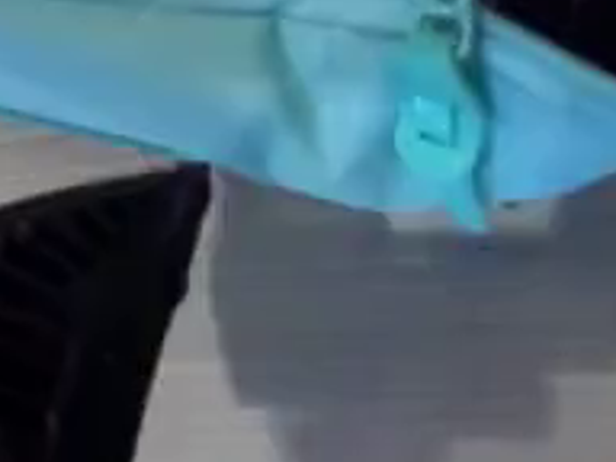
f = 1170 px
[request] is the surface at (537, 65) further away than 0.1 m from cam
(Y/N)
[reply] Y.
[request] depth from camera for the surface at (335, 332)
[reply] 0.303 m.
[request] Pick the farther one: the surface at (511, 85) or the surface at (463, 357).
[reply] The surface at (463, 357).
[request] What's the z-distance of the surface at (338, 453) from the camera?
[reply] 0.305 m.
